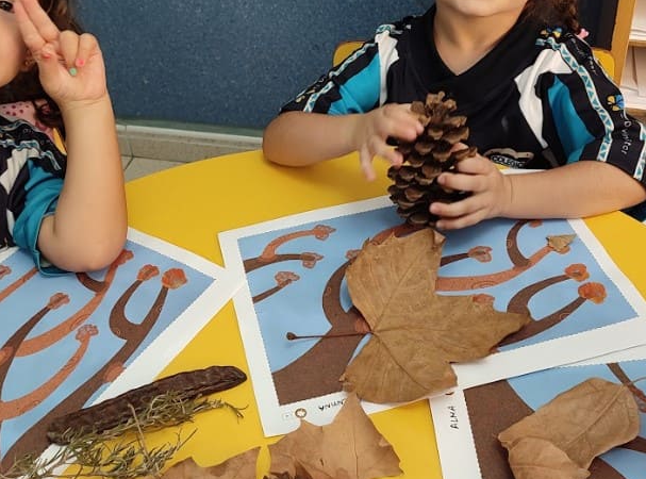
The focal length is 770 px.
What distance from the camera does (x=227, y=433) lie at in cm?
74

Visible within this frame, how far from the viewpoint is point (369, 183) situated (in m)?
1.04

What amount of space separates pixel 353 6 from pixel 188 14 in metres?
0.44

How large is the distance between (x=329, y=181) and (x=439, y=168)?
0.20 m

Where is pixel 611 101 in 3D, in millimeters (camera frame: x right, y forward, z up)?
(401, 1094, 192)

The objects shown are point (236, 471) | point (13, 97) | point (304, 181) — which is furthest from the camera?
point (13, 97)

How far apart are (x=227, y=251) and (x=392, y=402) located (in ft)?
0.98

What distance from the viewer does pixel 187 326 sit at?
84 cm

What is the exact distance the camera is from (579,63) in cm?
114

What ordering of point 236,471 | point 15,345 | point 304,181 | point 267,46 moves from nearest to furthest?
point 236,471 → point 15,345 → point 304,181 → point 267,46

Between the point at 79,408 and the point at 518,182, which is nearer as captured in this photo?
the point at 79,408

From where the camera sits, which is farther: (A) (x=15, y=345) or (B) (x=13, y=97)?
(B) (x=13, y=97)

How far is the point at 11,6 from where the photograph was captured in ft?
3.24

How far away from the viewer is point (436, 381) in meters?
0.75

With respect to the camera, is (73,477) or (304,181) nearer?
(73,477)

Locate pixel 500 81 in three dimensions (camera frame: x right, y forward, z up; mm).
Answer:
(260, 1147, 232)

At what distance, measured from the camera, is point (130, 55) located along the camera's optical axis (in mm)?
2109

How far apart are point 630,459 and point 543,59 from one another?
0.64 meters

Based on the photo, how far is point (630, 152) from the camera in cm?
102

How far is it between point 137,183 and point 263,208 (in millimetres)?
196

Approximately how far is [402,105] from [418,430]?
0.42 meters

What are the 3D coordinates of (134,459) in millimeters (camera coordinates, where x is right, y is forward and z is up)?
(-177, 712, -206)

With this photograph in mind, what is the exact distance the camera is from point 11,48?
98cm
